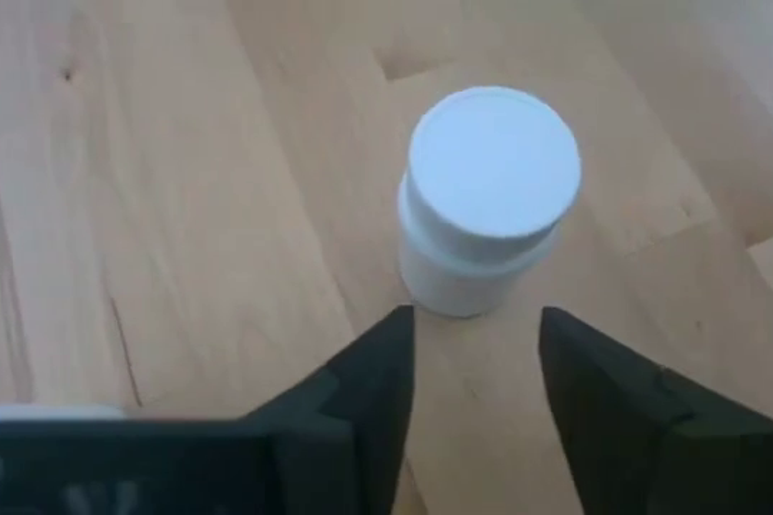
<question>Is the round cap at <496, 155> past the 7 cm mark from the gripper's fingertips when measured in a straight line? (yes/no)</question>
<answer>no</answer>
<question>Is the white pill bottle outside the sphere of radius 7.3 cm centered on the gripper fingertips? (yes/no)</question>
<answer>no</answer>
